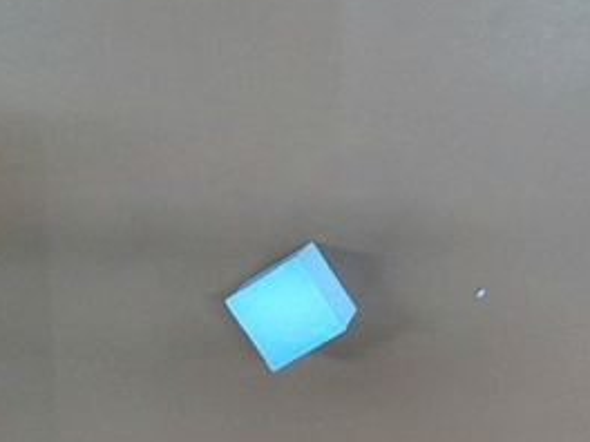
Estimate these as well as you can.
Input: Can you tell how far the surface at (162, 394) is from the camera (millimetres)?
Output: Around 688 mm.
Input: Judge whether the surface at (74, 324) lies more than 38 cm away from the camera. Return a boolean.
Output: true
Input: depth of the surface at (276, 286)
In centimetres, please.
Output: Its depth is about 59.6 cm.
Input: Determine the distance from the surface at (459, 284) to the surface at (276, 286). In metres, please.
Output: I'd say 0.135 m.
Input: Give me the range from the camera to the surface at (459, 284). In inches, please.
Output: Somewhere near 24.7 in.
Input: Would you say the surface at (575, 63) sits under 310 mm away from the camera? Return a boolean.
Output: false
